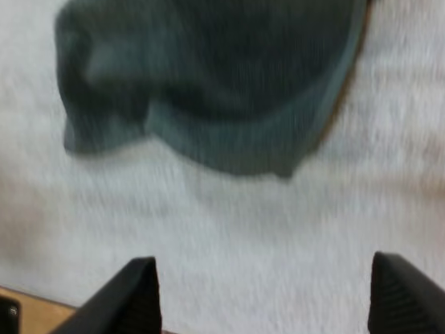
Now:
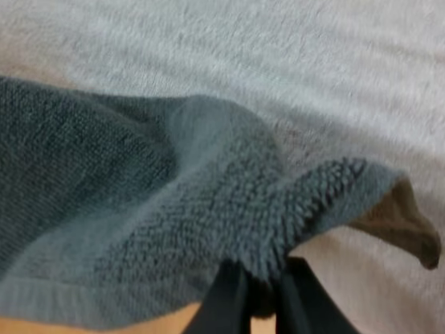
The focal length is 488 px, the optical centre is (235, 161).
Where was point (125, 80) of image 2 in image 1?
[76, 162]
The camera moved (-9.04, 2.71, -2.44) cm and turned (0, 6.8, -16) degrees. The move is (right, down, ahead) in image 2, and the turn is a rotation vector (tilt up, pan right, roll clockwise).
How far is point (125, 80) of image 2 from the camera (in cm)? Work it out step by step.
Match in image 1: (76, 162)
Lens distortion: small
With the camera's turn undone = (76, 162) rotated by (0, -6.8, 16) degrees = (16, 108)
Shift in x = 16 - 125 = -109 px
Pixels from centre = 16 - 235 = -219 px
Depth = (focal length * move right - pixels from centre * move ahead) / shift = (488 * (-9.04) - (-219) * (-2.44)) / (-109) = (-4411.52 - 534.36) / (-109) = -4945.88 / (-109) = 45.4 cm
